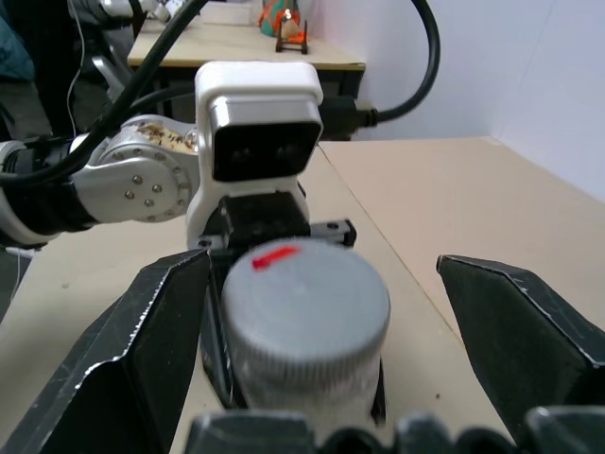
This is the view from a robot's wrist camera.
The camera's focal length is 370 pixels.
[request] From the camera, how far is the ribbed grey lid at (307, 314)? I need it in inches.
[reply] 4.0 inches or so.
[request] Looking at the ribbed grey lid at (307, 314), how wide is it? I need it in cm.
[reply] roughly 4.6 centimetres
